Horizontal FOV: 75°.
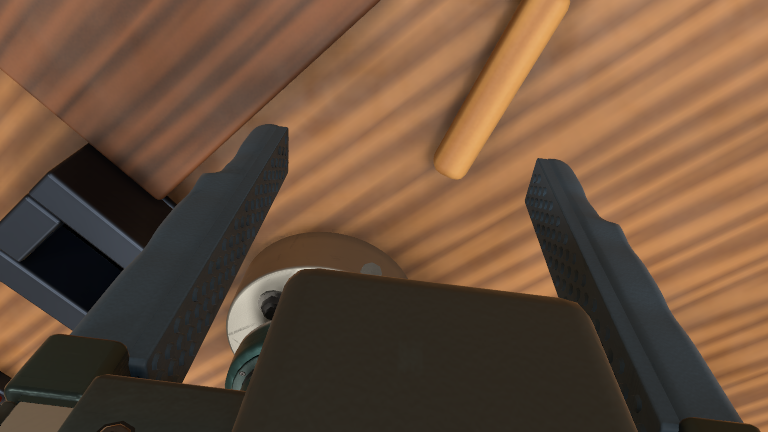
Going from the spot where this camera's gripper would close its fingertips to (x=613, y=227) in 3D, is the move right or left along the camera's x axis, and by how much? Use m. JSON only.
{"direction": "right", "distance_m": 0.050}

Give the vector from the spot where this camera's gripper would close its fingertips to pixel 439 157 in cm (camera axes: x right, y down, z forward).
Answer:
(2.8, -2.1, 16.1)

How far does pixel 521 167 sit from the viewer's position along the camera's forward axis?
0.352 meters

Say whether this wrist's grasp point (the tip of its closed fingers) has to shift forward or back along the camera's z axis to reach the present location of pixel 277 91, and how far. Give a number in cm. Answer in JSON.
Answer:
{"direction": "forward", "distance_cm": 14.8}

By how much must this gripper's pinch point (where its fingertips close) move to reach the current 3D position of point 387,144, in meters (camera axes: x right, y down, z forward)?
(-0.006, -0.033, 0.181)

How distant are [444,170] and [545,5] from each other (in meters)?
0.113

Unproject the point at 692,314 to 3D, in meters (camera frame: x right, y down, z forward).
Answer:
(0.254, 0.081, 0.412)

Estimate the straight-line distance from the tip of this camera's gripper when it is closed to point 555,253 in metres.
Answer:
0.057

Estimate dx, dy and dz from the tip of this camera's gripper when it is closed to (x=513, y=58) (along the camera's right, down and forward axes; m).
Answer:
(0.066, -0.074, 0.122)

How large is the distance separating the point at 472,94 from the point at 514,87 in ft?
0.083

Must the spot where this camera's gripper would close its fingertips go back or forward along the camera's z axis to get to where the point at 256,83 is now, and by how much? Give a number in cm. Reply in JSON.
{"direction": "forward", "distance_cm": 14.5}

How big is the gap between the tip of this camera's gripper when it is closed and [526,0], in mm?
168

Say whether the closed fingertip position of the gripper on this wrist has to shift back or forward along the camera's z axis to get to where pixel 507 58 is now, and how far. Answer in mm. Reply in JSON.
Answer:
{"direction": "forward", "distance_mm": 123}

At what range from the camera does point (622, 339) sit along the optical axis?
0.309 ft

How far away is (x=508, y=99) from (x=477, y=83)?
2.1 cm

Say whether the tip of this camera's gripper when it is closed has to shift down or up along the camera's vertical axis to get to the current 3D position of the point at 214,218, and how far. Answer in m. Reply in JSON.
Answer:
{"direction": "down", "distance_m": 0.018}

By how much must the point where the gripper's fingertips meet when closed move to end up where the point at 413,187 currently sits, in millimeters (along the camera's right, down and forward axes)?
(13, -4, 197)

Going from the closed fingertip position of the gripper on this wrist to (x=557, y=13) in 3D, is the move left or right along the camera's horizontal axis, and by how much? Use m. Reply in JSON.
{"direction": "right", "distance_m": 0.087}

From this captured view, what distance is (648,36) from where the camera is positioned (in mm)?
302

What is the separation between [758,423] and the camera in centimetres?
47.7
